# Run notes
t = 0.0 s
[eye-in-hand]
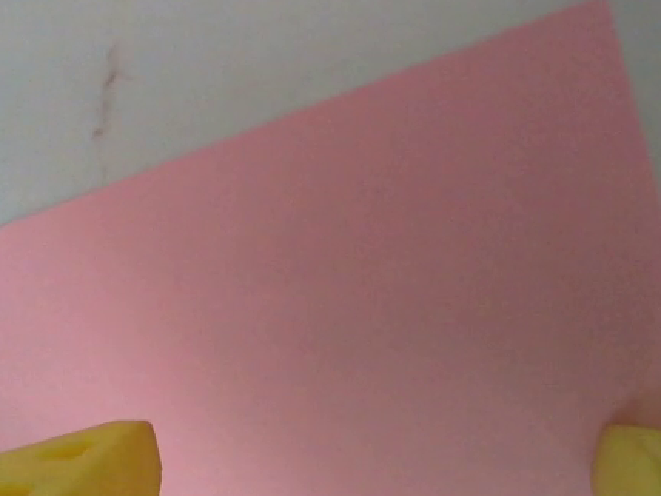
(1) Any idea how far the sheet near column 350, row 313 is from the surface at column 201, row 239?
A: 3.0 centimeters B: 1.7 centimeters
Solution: A
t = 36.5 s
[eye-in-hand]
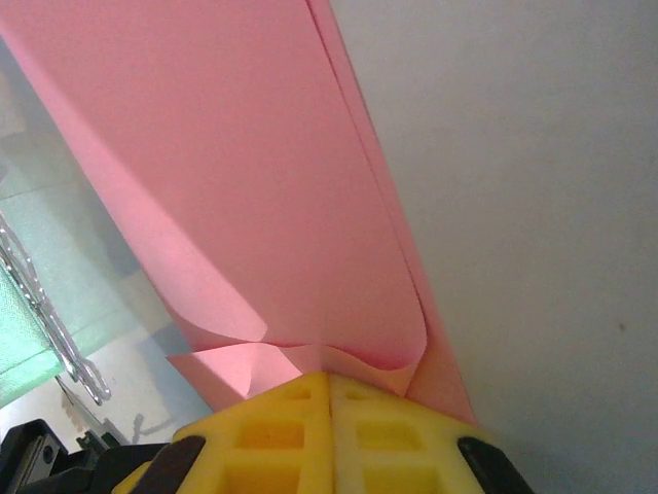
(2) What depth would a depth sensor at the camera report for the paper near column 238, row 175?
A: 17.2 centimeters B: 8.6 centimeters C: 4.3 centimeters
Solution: B
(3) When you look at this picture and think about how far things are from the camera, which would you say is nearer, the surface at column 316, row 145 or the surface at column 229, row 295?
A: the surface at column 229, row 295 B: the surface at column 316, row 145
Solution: B
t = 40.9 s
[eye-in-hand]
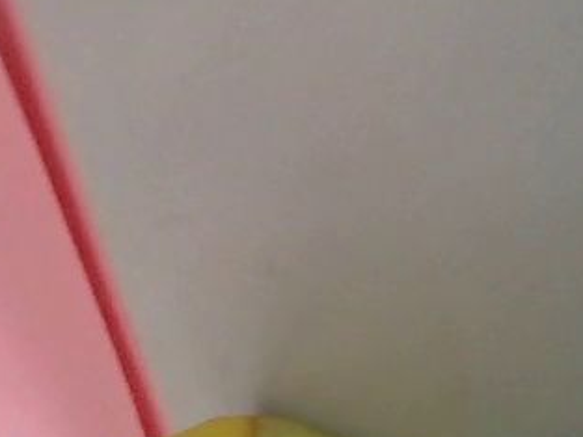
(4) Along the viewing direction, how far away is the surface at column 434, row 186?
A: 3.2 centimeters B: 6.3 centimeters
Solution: B
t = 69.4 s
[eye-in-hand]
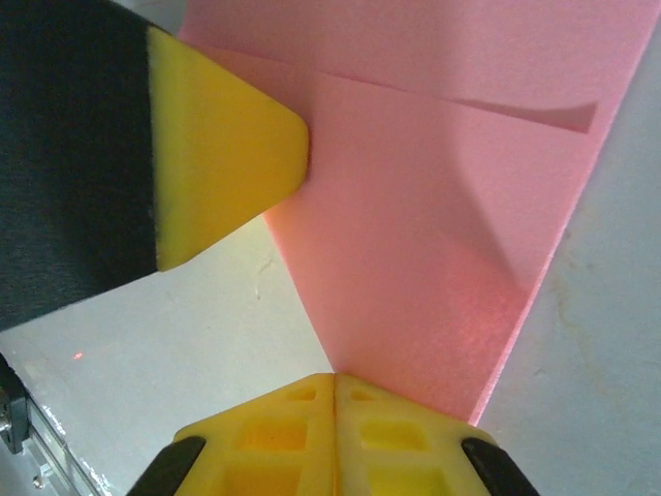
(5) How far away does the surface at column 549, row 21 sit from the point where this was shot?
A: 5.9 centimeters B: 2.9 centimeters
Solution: A
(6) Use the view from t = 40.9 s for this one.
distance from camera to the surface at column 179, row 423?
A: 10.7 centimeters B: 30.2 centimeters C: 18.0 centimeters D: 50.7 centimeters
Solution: A
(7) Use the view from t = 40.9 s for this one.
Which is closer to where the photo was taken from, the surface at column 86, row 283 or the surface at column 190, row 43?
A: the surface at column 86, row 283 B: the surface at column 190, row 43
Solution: B
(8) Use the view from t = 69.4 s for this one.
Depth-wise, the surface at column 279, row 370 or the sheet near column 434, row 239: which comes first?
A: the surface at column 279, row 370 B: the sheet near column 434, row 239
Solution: B
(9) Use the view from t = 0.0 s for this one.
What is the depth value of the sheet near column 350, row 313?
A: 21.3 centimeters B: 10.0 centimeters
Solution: B
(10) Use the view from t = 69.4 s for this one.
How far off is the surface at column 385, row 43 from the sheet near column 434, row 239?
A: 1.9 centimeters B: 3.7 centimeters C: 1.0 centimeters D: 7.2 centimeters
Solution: B
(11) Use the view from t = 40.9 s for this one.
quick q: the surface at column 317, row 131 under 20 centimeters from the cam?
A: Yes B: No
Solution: A
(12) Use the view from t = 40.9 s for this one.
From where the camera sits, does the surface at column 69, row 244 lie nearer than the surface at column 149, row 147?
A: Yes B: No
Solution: B
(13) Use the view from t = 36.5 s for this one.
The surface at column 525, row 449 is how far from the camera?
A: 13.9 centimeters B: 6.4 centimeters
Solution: B
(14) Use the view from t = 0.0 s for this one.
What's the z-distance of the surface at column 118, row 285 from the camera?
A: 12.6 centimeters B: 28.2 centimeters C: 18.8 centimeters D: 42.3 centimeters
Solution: A
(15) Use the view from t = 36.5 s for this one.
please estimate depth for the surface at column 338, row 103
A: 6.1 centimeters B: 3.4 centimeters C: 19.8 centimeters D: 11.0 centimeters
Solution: A
